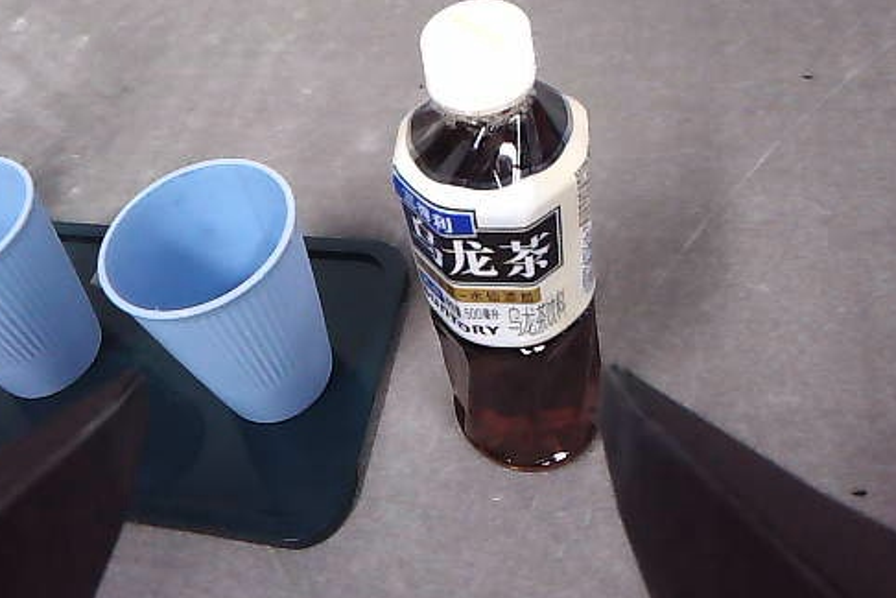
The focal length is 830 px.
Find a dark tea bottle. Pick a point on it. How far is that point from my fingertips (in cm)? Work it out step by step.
Where the fingertips would meet: pixel (377, 396), depth ≈ 12.3 cm
Dark tea bottle: pixel (498, 240), depth ≈ 24.1 cm
Ahead = object depth − fingertip depth = 24.1 − 12.3 = 11.8 cm
Right of the fingertips ≈ 3.6 cm
Down from the fingertips ≈ -1.7 cm
Total distance = √(ahead² + right² + down²) = √(11.8² + 3.6² + (-1.7)²) = 12.5 cm
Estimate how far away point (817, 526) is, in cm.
7.8
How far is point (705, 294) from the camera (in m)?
0.390
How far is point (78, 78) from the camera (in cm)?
61.2
